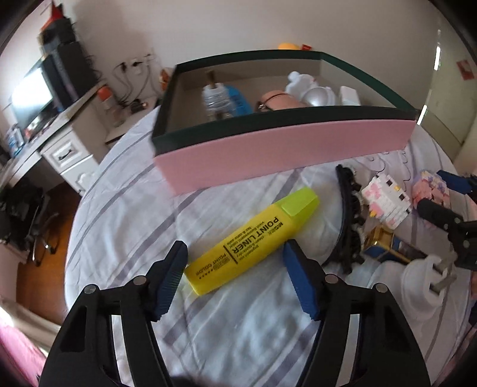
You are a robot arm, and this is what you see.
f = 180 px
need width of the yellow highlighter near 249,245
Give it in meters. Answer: 0.023 m
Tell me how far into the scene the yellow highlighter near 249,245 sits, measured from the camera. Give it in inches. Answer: 4.1 in
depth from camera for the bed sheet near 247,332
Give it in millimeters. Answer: 85 mm
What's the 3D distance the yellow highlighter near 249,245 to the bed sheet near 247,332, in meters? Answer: 0.054 m
